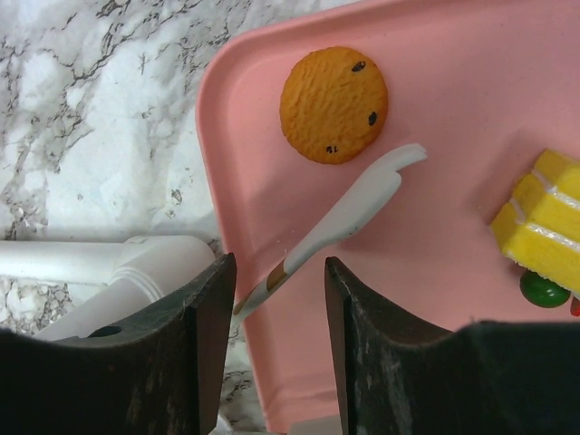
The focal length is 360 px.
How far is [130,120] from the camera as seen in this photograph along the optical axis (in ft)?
0.595

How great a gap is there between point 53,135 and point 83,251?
2.83 inches

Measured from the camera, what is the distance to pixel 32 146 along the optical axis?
217 mm

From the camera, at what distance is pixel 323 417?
197mm

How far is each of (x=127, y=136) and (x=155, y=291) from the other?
0.090 meters

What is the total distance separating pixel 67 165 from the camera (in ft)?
0.690

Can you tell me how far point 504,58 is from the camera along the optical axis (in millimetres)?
112

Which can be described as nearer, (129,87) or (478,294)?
(478,294)

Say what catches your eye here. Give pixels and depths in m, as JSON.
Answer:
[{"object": "cookie", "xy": [334, 105], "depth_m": 0.132}]

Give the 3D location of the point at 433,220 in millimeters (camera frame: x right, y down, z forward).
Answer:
(55, 0, 138)

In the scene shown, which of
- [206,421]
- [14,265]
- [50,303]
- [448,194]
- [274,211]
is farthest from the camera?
[50,303]

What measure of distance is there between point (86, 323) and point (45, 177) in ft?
0.470

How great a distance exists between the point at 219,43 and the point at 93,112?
8.7cm

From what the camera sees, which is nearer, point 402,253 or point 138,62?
point 402,253

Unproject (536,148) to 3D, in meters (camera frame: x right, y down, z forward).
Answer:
(0.081, -0.024, 0.118)

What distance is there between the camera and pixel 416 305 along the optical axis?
153mm

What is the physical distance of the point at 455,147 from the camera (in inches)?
4.98

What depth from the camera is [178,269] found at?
15.9 cm
